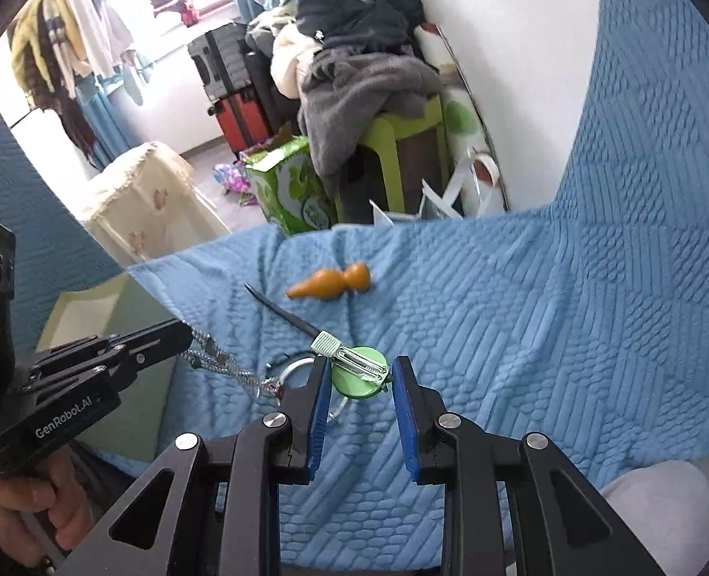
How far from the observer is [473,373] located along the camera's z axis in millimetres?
233

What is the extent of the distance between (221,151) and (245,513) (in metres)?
2.23

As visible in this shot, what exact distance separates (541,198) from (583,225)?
272 mm

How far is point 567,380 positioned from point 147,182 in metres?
0.89

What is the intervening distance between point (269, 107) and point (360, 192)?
2.755ft

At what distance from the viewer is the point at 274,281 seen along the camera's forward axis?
0.33 metres

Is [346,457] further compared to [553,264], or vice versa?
[553,264]

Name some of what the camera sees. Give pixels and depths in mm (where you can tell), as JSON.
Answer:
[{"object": "light green disc hair clip", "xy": [360, 377], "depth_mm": 110}, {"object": "blue quilted cover", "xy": [526, 315], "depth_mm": 256}, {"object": "limp silver bead chain", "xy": [227, 369]}]

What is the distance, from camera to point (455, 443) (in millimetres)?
65

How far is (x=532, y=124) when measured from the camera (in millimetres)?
398

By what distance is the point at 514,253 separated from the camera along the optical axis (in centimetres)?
30.0

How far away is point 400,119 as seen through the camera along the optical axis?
0.53 meters

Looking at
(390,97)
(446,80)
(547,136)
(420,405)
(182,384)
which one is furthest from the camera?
(446,80)

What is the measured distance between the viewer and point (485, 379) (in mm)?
227

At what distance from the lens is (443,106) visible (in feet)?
1.97

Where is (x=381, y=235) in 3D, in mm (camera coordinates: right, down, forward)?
(32, -63, 348)

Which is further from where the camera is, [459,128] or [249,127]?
[249,127]

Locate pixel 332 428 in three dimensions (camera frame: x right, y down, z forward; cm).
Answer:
(-1.9, 11.8, 22.5)
